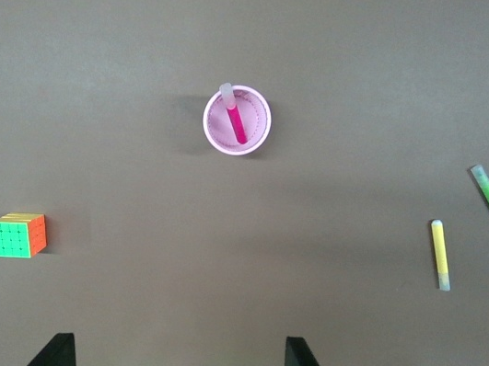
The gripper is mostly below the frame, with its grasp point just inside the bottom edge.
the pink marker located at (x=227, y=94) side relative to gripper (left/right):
Right.
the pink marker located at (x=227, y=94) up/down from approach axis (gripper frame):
Up 20 cm.
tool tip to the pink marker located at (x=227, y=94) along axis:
31 cm.
